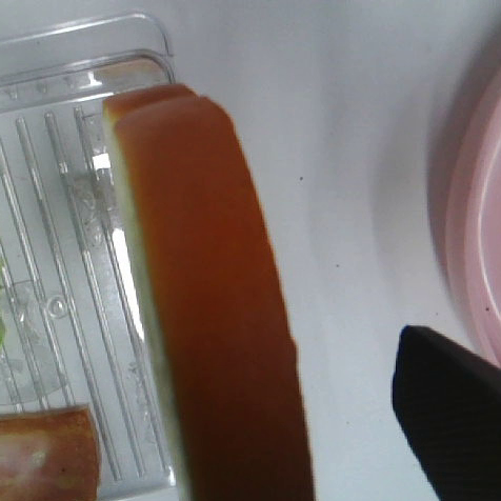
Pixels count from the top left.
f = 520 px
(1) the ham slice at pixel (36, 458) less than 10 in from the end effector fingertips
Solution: Yes
